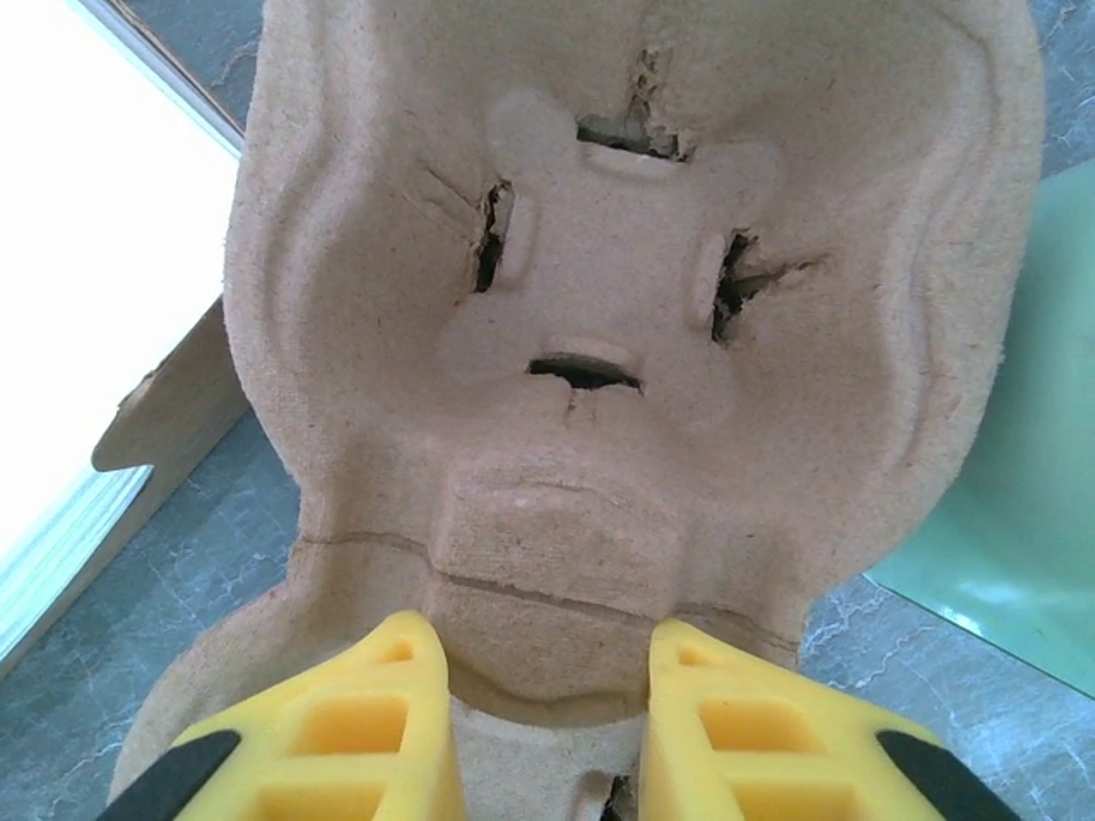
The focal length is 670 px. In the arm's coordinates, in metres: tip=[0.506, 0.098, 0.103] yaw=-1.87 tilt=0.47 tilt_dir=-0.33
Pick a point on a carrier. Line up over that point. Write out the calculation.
Carrier: at (599, 342)
Spot straight below the gripper: (557, 656)
Gap right in the picture ≈ 0.007 m
Gap up in the picture ≈ 0.046 m
Picture right, in the arm's axes = (cos(yaw), sin(yaw)) = (cos(-1.87), sin(-1.87)) = (-0.295, -0.956)
Picture up, in the arm's axes = (-sin(yaw), cos(yaw)) = (0.956, -0.295)
Move = gap right × picture right + gap up × picture up = 0.007 × (-0.295, -0.956) + 0.046 × (0.956, -0.295) = (0.042, -0.020) m
New position = tip + move = (0.506, 0.098) + (0.042, -0.020) = (0.548, 0.078) m
Distance to move = √(0.042² + (-0.020)²) = 0.047 m
Lined up before moving (within 0.02 m)? 0.047 ≥ 0.02, so no
